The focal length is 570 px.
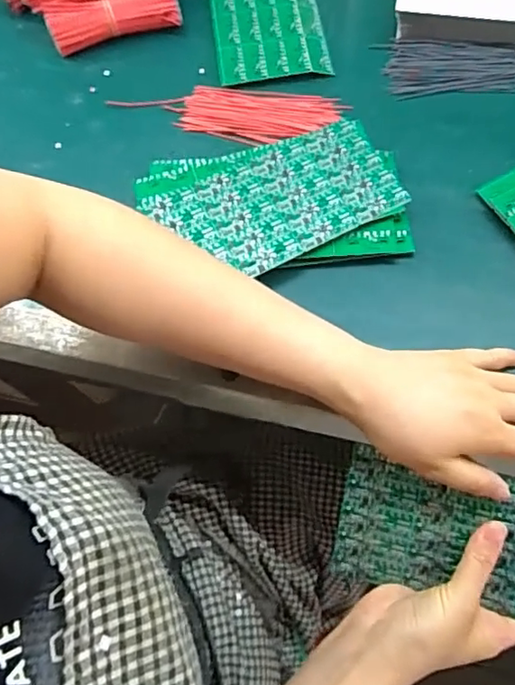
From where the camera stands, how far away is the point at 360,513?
389 millimetres

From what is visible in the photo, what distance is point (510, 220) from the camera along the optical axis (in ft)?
1.364

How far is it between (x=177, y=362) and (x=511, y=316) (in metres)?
0.241

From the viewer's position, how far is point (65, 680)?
0.220m

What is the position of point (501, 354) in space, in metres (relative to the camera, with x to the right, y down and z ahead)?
(0.170, 0.008, 0.378)

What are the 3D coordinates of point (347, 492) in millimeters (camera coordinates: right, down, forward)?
(63, 99, 388)

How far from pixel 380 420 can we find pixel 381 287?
12.6cm

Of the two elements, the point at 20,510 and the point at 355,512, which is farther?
the point at 355,512

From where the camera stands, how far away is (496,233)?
1.387 feet

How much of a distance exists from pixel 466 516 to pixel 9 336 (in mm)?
333

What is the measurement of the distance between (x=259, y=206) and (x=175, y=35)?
0.242 metres

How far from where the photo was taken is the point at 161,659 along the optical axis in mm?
248

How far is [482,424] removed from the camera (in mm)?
337

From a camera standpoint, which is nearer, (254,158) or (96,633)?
(96,633)

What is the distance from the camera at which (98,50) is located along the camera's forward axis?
0.555 meters

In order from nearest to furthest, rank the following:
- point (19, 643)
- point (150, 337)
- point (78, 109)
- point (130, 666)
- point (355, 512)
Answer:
point (19, 643)
point (130, 666)
point (150, 337)
point (355, 512)
point (78, 109)

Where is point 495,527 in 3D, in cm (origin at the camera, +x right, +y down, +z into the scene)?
(15.4, 11.7, 35.9)

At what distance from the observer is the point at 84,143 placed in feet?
1.661

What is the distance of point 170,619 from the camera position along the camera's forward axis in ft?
0.844

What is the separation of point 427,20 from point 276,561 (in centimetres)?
49.4

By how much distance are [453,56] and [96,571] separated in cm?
49.9

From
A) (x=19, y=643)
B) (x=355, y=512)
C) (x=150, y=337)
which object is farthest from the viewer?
(x=355, y=512)

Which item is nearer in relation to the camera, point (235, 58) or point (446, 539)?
point (446, 539)
